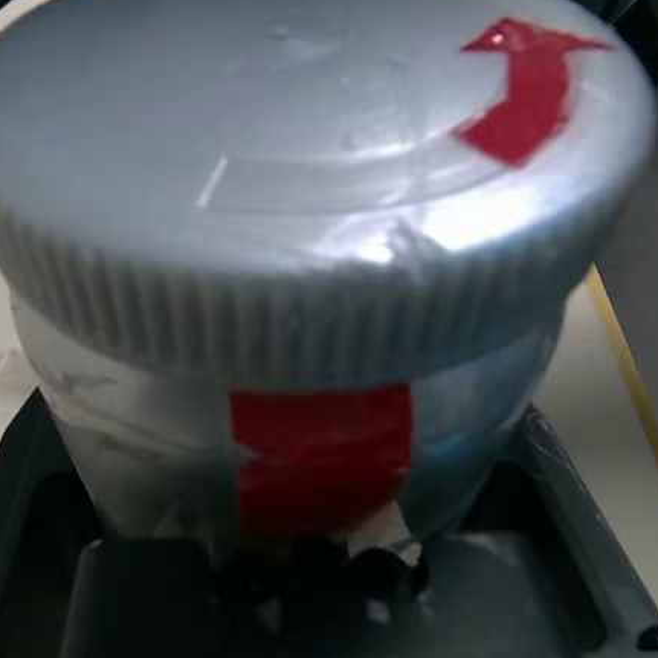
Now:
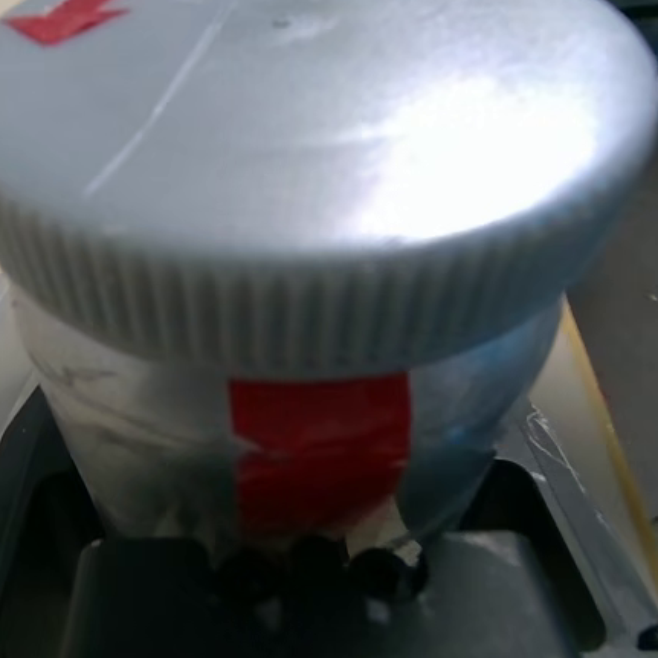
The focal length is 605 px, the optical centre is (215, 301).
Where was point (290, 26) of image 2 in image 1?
moved
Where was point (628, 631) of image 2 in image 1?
on the gripper
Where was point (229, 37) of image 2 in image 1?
moved
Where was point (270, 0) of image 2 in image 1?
moved
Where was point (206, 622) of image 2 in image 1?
on the gripper
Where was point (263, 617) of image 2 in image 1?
on the gripper
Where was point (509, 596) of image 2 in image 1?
on the gripper
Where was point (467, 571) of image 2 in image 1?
on the gripper
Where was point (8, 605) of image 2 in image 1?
on the gripper
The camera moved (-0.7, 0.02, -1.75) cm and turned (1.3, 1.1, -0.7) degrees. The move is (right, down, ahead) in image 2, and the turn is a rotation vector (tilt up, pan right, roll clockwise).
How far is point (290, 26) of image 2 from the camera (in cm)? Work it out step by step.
Same point in image 1: it moved, so can't triangulate
Depth by eye ≈ 6.1 cm
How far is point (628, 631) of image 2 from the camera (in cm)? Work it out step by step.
Same point in image 1: it moves with the camera, so can't triangulate
Depth by eye ≈ 6.0 cm
